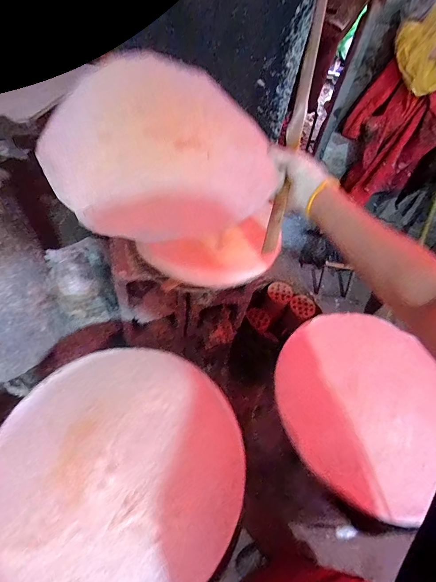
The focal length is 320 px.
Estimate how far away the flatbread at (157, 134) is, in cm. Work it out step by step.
Edges: (35, 150), (269, 148)
True size ≈ 36.1 cm
Apparent size = √((269 − 35)² + (150 − 148)²) = 234 px
Depth = focal length × true size / apparent size = 320 × 36.1 / 234 = 49.4 cm
